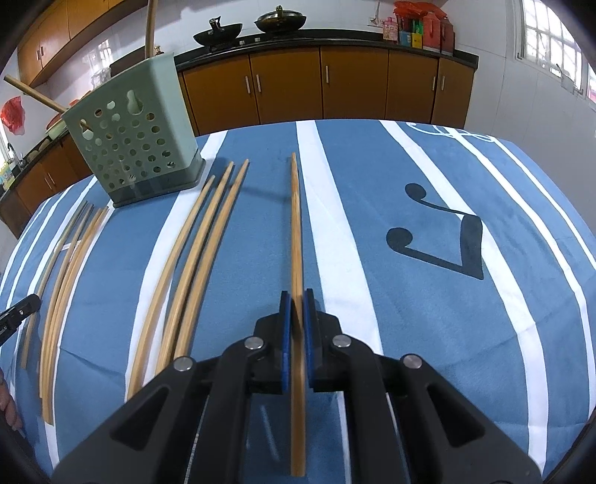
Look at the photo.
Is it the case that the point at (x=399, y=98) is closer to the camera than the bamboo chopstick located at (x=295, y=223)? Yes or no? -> No.
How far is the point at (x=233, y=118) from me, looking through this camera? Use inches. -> 46.2 in.
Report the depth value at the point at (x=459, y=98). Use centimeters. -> 109.9 cm.
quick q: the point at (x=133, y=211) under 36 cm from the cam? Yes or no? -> Yes.
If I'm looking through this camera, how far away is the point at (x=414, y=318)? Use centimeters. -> 11.8 cm.
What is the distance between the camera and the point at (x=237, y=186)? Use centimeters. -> 20.7 cm.
